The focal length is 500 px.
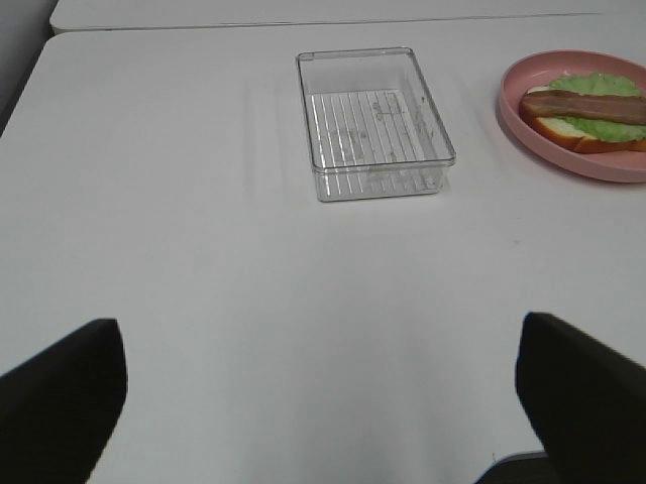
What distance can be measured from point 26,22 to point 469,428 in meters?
0.72

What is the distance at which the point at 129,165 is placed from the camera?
0.51m

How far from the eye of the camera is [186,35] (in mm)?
672

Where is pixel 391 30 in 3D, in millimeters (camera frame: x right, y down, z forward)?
(96, -261, 690)

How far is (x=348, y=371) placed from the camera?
36.9cm

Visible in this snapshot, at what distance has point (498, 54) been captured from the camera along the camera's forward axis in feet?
2.14

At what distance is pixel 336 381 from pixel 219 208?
0.658 feet

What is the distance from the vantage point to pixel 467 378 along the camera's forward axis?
14.46 inches

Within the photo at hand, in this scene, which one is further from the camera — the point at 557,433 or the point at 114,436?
the point at 114,436

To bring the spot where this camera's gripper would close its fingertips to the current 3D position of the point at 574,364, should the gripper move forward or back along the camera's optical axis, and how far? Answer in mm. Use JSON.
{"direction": "back", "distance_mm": 23}

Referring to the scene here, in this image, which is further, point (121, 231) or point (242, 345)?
point (121, 231)

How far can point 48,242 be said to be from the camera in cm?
44.3

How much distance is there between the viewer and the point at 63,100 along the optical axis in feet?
1.89

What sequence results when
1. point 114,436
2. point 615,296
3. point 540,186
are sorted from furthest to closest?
1. point 540,186
2. point 615,296
3. point 114,436

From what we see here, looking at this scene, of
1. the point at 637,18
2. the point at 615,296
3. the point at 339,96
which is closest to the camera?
the point at 615,296

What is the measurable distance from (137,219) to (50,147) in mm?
148

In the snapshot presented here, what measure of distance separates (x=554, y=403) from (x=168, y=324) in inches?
13.24

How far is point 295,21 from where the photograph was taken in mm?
701

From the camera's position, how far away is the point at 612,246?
44.9cm

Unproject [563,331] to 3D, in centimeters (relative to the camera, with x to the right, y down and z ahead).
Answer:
(5.1, 2.3, 10.6)

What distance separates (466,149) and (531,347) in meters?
0.45

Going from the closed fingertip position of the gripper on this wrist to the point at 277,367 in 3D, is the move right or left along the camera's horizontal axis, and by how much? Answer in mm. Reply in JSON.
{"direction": "left", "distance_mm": 33}

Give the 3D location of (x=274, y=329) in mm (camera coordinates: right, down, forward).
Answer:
(-37, 86, 391)

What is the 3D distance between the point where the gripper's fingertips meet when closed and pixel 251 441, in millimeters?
250

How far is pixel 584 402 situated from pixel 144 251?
1.311ft

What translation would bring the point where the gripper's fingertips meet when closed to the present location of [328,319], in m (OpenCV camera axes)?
(0.006, 0.048, 0.277)

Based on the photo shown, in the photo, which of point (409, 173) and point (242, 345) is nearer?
point (242, 345)
